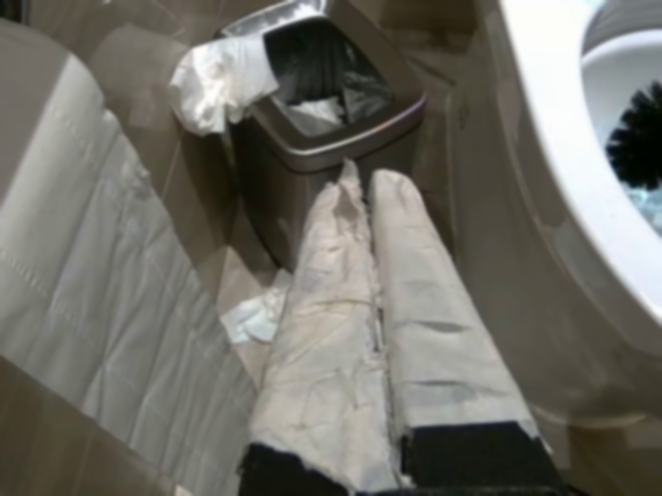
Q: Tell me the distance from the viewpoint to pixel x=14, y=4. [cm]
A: 21.4
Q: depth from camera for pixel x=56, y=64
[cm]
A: 21.2
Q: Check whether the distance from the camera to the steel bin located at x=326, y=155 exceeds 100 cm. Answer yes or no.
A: no
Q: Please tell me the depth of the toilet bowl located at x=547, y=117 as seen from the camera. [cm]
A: 45.2
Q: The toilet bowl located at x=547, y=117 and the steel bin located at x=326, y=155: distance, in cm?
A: 22.3
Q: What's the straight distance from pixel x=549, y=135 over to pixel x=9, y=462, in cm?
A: 41.9
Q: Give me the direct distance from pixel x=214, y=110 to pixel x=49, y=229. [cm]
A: 43.5
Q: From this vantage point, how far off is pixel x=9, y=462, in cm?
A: 35.8
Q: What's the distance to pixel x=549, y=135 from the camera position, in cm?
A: 44.2
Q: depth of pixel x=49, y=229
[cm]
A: 19.9
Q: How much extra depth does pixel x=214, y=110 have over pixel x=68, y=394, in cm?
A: 39.0
